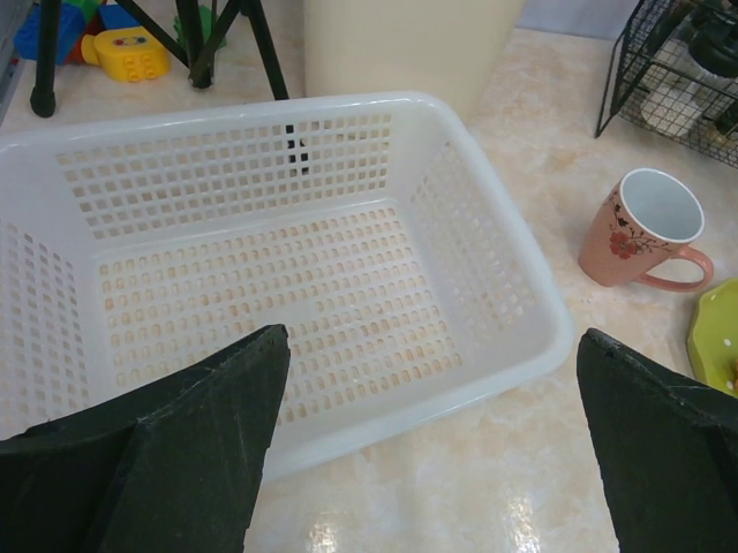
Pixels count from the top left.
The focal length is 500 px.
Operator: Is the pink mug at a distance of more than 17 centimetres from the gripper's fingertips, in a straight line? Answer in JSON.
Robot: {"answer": true}
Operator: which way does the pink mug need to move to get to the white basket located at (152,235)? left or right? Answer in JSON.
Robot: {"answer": "left"}
